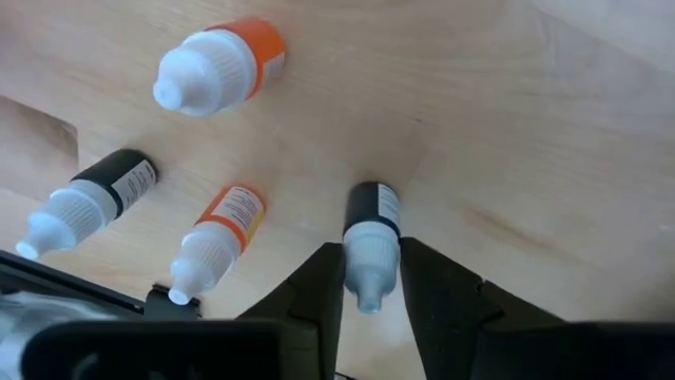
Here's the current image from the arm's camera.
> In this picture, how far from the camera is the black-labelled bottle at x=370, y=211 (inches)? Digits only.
4.2
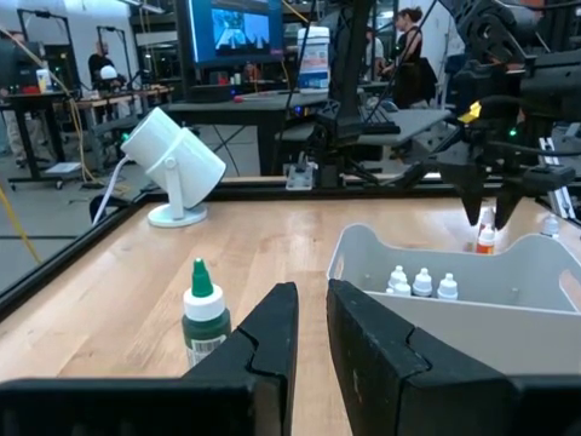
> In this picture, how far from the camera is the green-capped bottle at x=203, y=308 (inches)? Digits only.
10.1
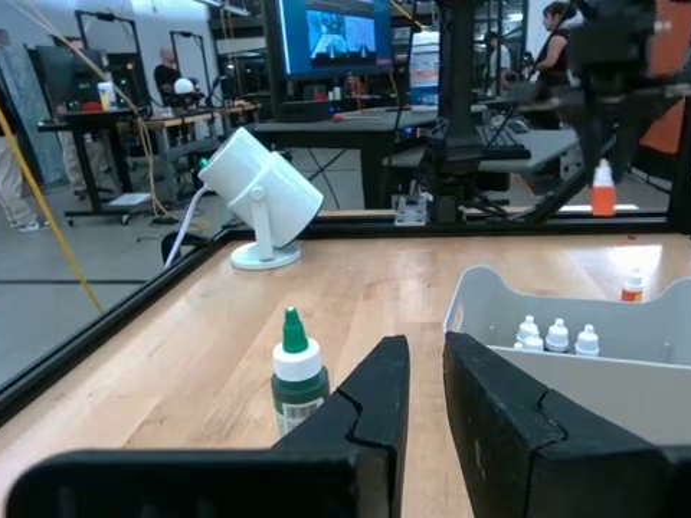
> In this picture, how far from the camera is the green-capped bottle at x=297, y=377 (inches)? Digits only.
10.5
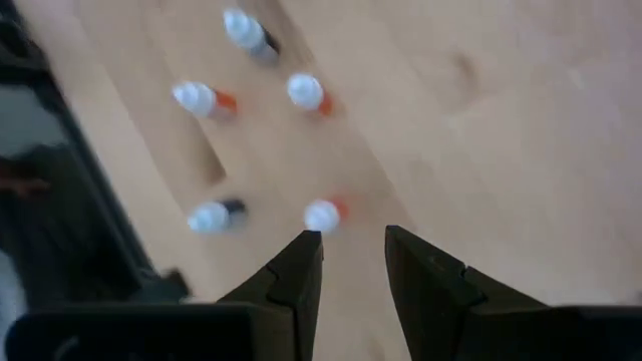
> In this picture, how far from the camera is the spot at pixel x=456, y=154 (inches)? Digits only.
7.6
